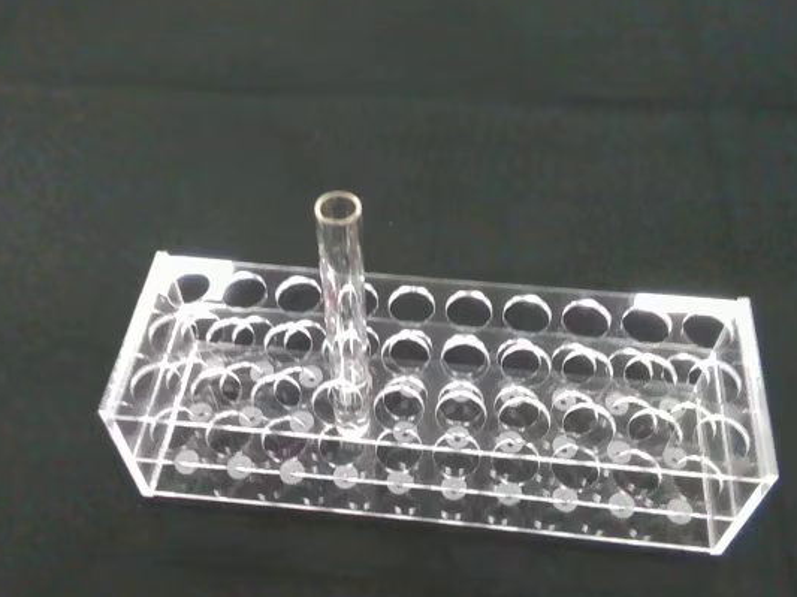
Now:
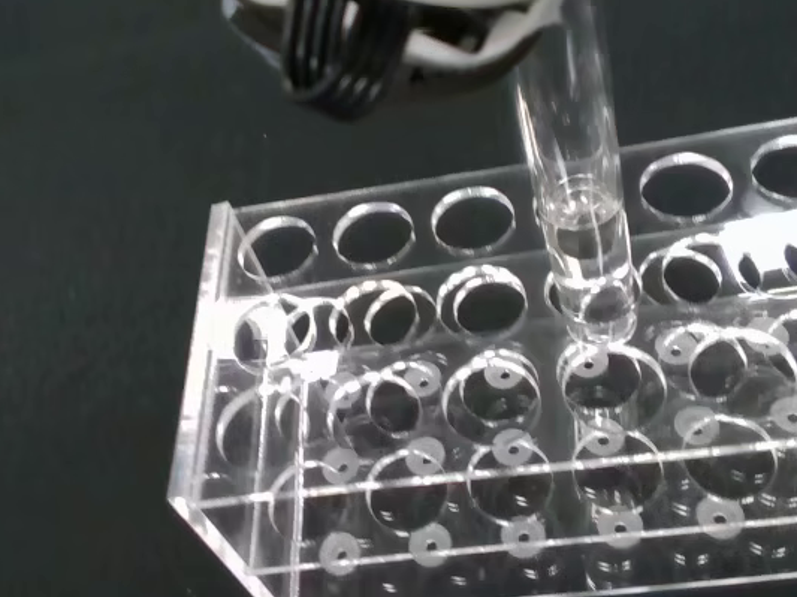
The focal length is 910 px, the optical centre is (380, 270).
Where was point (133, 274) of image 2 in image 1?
[99, 261]
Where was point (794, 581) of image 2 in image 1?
[426, 522]
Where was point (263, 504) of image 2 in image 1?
[148, 424]
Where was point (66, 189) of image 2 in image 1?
[64, 188]
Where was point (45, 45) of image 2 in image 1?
[67, 70]
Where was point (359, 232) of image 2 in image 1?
[238, 288]
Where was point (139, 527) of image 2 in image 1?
[73, 423]
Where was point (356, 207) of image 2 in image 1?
[239, 272]
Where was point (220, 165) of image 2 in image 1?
[172, 197]
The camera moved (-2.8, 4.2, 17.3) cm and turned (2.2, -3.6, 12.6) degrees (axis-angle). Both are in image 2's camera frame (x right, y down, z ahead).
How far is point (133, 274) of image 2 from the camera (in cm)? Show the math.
In image 1: (99, 261)
Lens distortion: small
With the camera's turn undone = (99, 261) rotated by (-2.2, 3.6, -12.6) degrees = (168, 350)
Disparity in y = 350 - 274 = 76 px
Pixels from centre = 350 - 270 = 80 px
Depth = (focal length * move down - pixels from centre * move ahead) / disparity = (910 * 4.2 - 80 * 17.3) / 76 = (3822 - 1384) / 76 = 2438 / 76 = 32.1 cm
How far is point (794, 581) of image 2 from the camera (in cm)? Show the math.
In image 1: (426, 522)
Lens distortion: small
With the camera's turn undone = (426, 522) rotated by (-2.2, 3.6, -12.6) degrees = (543, 539)
Disparity in x = 543 - 794 = -251 px
Pixels from centre = 543 - 380 = 163 px
Depth = (focal length * move right - pixels from centre * move ahead) / disparity = (910 * (-2.8) - 163 * 17.3) / (-251) = (-2548 - 2819.9) / (-251) = -5367.9 / (-251) = 21.4 cm
